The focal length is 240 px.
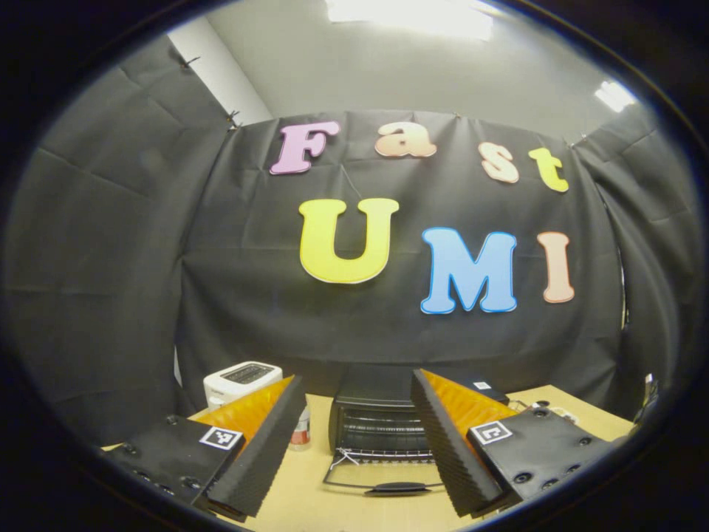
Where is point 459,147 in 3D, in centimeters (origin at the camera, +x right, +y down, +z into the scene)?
(46.9, -60.2, 85.4)

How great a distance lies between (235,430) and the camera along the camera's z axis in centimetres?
6.8

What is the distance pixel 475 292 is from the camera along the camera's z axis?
717mm

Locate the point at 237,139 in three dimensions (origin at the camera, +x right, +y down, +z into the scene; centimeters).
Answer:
(-62.0, -77.7, 98.1)

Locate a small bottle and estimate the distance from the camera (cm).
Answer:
(300,431), 37.2 cm

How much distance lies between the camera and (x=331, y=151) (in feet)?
2.989

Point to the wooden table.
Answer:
(313, 502)

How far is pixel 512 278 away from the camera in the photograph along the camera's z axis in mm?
712

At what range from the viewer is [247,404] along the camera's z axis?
9.5cm

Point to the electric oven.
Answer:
(387, 421)

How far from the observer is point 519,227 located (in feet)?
2.473

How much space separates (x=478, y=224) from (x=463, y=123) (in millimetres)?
662

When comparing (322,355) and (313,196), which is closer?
(322,355)

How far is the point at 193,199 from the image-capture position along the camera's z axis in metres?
0.809

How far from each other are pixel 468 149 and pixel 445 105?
1.448m

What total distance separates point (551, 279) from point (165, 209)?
5.015 ft

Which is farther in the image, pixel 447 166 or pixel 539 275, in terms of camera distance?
pixel 447 166

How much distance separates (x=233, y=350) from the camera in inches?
29.74

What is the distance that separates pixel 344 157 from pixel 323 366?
91.7cm

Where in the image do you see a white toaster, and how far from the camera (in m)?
(241, 380), 0.459 m

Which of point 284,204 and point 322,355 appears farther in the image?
point 284,204
